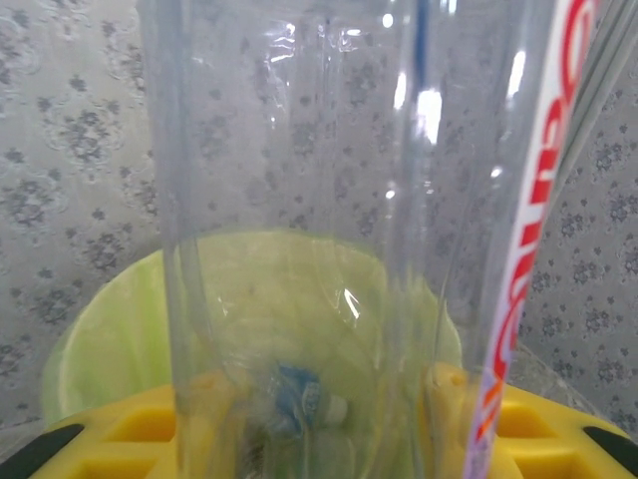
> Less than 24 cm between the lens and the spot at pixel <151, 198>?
No.
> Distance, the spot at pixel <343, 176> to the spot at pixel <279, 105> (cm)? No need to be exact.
Looks like 7 cm.
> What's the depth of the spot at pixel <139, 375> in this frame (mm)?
Depth: 331 mm.
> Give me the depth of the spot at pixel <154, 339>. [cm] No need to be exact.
About 34 cm.
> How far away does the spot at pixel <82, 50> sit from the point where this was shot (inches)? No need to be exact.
I'd estimate 13 in.
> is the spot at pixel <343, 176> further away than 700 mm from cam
No.
